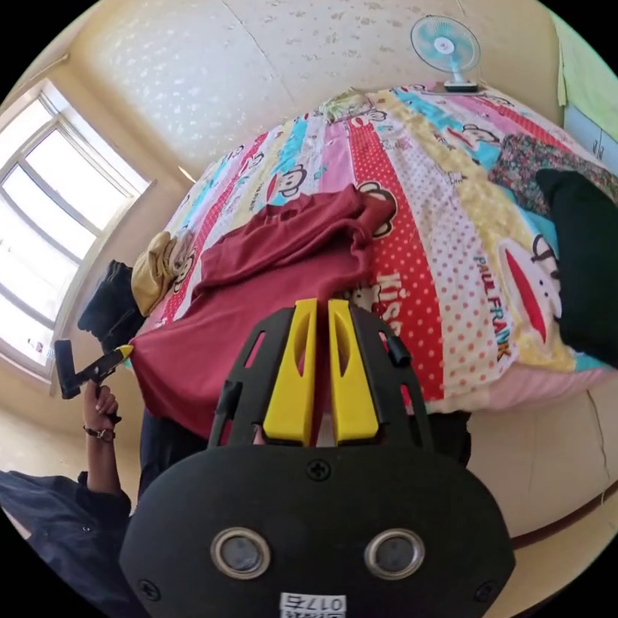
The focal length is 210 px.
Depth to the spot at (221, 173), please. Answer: About 112.2 centimetres
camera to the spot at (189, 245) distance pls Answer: About 78.4 centimetres
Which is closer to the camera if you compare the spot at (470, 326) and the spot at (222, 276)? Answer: The spot at (470, 326)
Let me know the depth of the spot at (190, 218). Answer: About 95.4 centimetres
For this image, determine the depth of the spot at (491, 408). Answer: About 19.2 centimetres
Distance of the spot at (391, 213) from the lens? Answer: About 37.7 centimetres
